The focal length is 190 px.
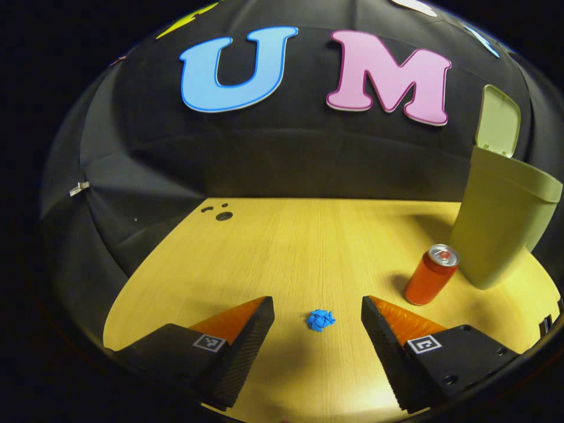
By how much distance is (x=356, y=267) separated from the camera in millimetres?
331

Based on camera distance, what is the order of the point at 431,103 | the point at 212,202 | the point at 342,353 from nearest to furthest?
the point at 342,353, the point at 431,103, the point at 212,202

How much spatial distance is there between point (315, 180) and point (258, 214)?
203 mm

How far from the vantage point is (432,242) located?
0.365 m

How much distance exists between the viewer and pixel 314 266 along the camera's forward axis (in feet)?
1.135

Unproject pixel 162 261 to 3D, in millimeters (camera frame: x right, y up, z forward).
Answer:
(-292, -128, 367)

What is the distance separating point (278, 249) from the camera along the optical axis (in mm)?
400

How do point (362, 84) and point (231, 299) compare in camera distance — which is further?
point (362, 84)

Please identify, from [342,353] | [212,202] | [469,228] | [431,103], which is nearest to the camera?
[342,353]

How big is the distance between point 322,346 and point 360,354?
2.22 inches

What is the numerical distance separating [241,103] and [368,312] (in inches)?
21.12

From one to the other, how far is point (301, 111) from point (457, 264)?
49.7cm

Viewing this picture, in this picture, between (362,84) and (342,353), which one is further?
(362,84)

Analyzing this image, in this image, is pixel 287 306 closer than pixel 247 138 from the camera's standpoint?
Yes

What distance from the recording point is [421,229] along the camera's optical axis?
1.372 feet

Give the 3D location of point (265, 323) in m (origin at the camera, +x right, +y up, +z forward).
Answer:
(-0.018, -0.099, 0.124)

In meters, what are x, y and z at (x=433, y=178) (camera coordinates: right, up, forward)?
(0.484, 0.132, 0.457)

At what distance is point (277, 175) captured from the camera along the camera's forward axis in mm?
555

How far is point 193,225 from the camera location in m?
0.507

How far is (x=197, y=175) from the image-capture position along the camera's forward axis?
576 mm

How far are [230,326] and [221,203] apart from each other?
0.565 meters

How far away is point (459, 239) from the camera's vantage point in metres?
0.289

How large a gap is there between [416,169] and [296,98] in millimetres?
423
